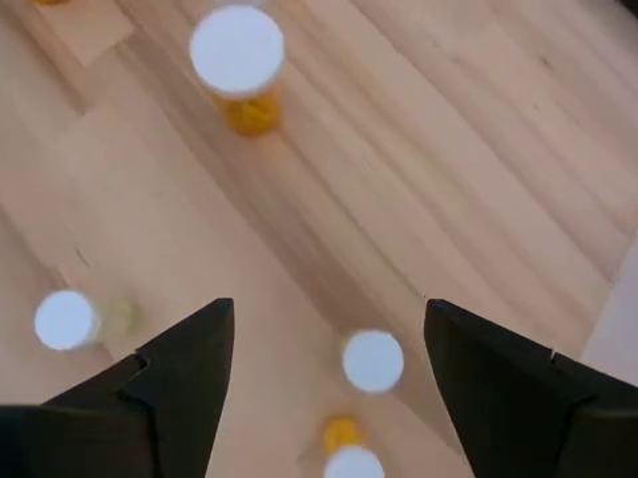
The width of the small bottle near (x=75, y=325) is two centimetres.
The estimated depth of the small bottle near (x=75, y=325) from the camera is nineteen centimetres.
